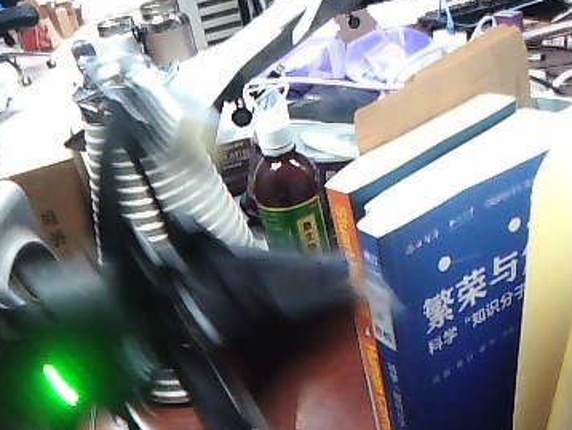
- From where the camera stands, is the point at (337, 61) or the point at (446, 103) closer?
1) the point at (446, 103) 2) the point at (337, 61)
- 1
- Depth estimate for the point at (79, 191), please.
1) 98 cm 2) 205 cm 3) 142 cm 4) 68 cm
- 1
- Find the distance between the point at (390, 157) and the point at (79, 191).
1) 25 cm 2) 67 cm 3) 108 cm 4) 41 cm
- 2
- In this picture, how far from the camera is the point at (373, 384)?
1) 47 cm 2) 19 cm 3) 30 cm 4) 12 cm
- 1
